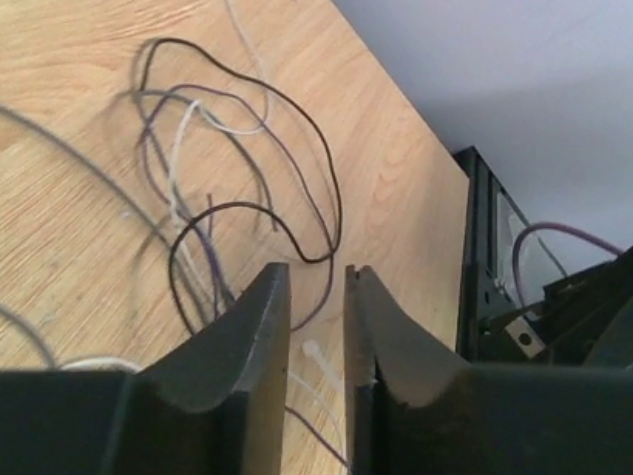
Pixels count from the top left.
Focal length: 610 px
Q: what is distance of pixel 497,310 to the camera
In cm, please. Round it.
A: 57
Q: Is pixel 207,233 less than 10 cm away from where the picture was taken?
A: no
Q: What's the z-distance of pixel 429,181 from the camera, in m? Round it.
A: 0.61
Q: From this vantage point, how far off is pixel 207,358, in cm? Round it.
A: 9
